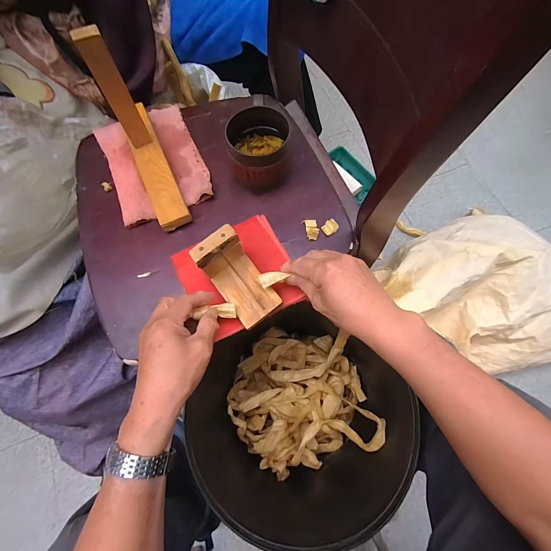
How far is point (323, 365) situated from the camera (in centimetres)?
56.1

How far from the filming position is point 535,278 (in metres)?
0.55

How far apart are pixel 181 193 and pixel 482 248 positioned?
1.819 ft

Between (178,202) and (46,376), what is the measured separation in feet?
1.22

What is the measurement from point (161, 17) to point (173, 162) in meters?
0.42

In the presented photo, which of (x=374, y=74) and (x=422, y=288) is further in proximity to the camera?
(x=422, y=288)

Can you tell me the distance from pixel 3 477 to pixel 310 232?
1.03 metres

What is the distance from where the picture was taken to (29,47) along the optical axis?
0.55 meters

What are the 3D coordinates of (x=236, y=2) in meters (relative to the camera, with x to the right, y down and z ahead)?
(-0.078, -0.551, 0.560)

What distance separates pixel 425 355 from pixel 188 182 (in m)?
0.41

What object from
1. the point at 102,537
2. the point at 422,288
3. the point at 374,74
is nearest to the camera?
the point at 102,537

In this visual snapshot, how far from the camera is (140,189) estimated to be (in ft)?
1.47

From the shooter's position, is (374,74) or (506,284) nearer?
(374,74)

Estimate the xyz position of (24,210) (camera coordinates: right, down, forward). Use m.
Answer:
(-0.381, -0.099, 0.420)

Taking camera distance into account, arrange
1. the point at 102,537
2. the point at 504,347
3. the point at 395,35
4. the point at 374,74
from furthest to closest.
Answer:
the point at 504,347
the point at 374,74
the point at 395,35
the point at 102,537

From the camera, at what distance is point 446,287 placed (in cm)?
51.7

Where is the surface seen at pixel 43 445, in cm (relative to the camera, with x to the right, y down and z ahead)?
(-62.5, 45.7, 74.6)

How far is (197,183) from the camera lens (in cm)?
44.6

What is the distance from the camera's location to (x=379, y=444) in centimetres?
45.0

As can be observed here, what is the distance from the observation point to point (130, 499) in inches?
8.93

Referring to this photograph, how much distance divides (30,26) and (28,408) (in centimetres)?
70.2

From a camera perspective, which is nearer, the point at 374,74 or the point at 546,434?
the point at 546,434

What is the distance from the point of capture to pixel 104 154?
0.48 m
